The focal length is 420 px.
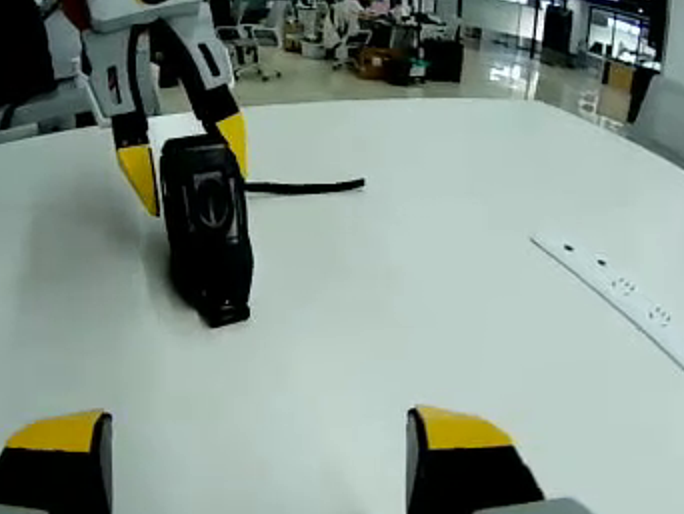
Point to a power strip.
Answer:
(657, 319)

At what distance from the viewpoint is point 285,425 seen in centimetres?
18.1

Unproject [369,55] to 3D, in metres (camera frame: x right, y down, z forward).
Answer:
(0.376, -2.272, 4.438)

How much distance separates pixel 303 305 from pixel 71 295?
0.147 metres

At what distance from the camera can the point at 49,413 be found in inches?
6.17

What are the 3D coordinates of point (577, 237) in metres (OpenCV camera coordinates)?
(0.221, -0.013, 0.352)

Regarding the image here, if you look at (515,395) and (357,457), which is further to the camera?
(515,395)

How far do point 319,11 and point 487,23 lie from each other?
8.554 feet

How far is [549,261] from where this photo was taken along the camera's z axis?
31.6 cm

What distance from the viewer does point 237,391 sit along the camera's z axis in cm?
19.3

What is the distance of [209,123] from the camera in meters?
0.259

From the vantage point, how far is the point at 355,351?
0.224 metres

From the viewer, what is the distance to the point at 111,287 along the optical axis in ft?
0.786

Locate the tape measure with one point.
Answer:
(207,223)

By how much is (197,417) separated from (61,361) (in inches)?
3.27

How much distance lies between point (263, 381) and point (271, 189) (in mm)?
204

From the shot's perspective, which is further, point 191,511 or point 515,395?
point 515,395

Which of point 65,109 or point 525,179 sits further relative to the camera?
point 65,109

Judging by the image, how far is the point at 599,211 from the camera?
408 mm
